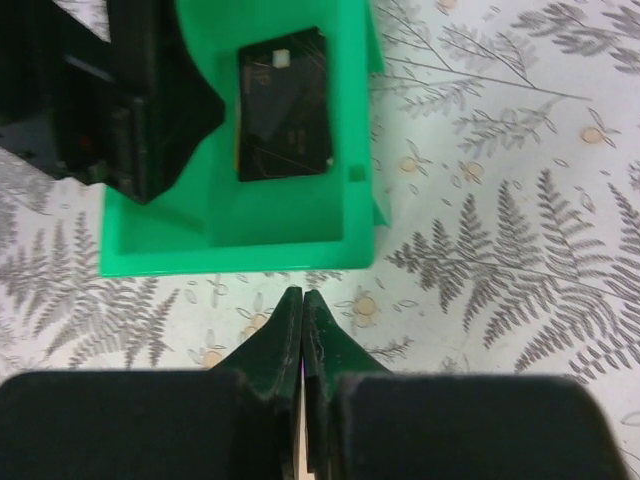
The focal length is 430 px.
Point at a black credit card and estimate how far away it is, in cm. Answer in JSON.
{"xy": [282, 110], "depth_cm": 25.1}
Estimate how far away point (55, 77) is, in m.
0.146
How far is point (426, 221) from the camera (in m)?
0.228
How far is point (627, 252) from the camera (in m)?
0.198
